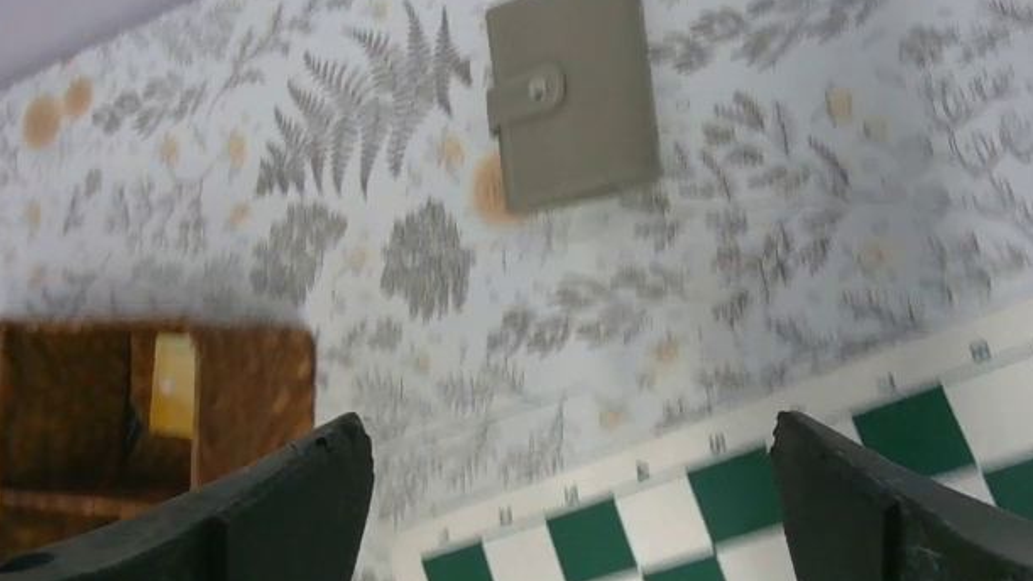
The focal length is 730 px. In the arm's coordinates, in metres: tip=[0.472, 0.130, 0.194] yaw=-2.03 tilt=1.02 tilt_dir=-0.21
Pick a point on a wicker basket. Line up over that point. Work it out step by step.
Wicker basket: pixel (17, 458)
Spot straight below the gripper: (737, 419)
Error right in the image ≈ -0.382 m
Error up in the image ≈ -0.022 m
Image right, in the arm's axes = (cos(yaw), sin(yaw)) = (cos(-2.03), sin(-2.03)) = (-0.443, -0.896)
Image up, in the arm's axes = (-sin(yaw), cos(yaw)) = (0.896, -0.443)
Move = error right × image right + error up × image up = -0.382 × (-0.443, -0.896) + (-0.022) × (0.896, -0.443) = (0.150, 0.352) m
Goal = tip + move = (0.472, 0.130) + (0.150, 0.352) = (0.622, 0.482) m
Distance to move = √(0.150² + 0.352²) = 0.383 m
Lined up to begin with (within 0.02 m)? 0.383 ≥ 0.02, so no
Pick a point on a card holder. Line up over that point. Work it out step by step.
Card holder: pixel (570, 95)
Spot straight below the gripper: (737, 419)
Error right in the image ≈ -0.068 m
Error up in the image ≈ 0.149 m
Image right, in the arm's axes = (cos(yaw), sin(yaw)) = (cos(-2.03), sin(-2.03)) = (-0.443, -0.896)
Image up, in the arm's axes = (-sin(yaw), cos(yaw)) = (0.896, -0.443)
Move = error right × image right + error up × image up = -0.068 × (-0.443, -0.896) + 0.149 × (0.896, -0.443) = (0.164, -0.005) m
Goal = tip + move = (0.472, 0.130) + (0.164, -0.005) = (0.636, 0.125) m
Distance to move = √(0.164² + (-0.005)²) = 0.164 m
Lined up to begin with (within 0.02 m)? 0.164 ≥ 0.02, so no
